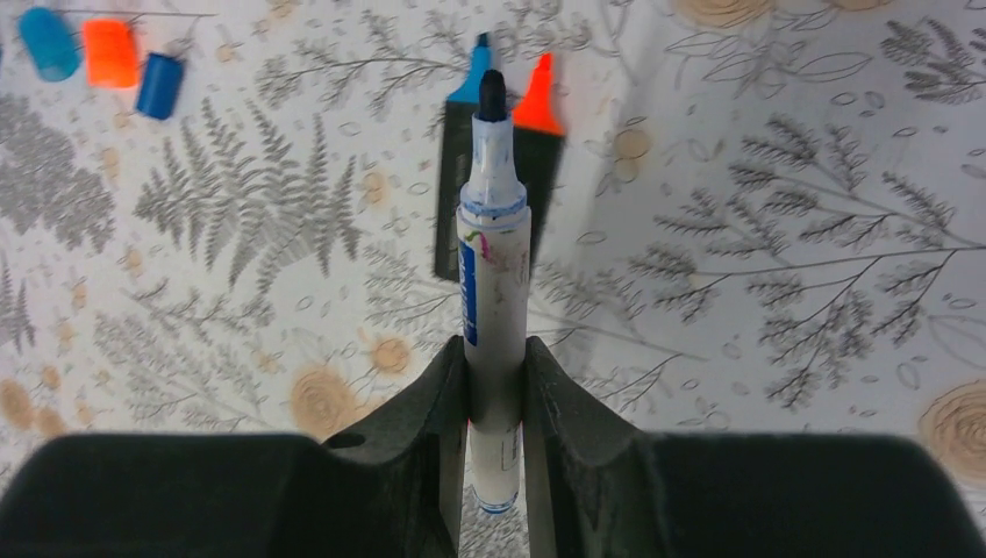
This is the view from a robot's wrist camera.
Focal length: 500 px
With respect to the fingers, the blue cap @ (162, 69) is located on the left.
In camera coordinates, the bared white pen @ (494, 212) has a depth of 4 inches.
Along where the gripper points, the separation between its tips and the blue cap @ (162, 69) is 6 inches.
